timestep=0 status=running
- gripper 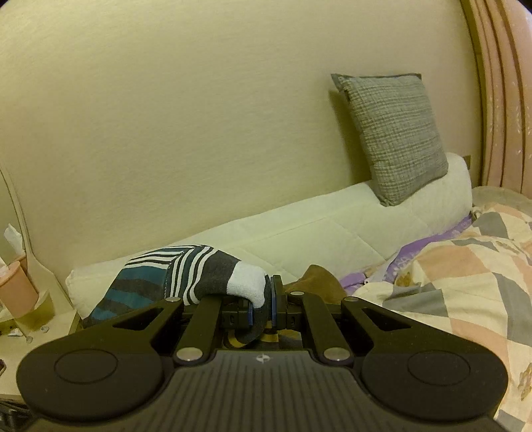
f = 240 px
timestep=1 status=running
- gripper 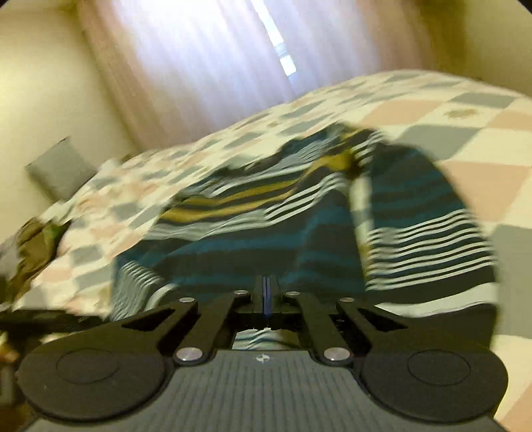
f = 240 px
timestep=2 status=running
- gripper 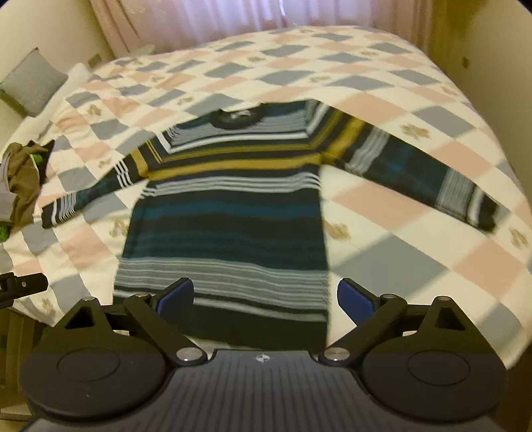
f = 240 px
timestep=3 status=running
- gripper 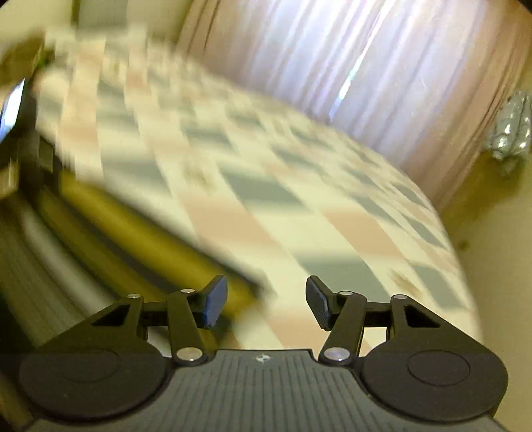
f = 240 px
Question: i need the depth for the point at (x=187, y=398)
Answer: ~1.6 in

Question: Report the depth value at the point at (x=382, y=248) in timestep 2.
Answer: ~16.5 in

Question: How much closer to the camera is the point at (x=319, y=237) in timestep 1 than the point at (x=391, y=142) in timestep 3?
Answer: 50.7 in

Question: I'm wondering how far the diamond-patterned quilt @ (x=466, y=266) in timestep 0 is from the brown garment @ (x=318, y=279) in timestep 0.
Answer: ~12.7 in

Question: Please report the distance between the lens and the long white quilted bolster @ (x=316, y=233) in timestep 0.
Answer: ~23.0 in

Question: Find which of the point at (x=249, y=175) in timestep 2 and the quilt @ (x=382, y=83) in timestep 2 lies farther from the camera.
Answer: the quilt @ (x=382, y=83) in timestep 2

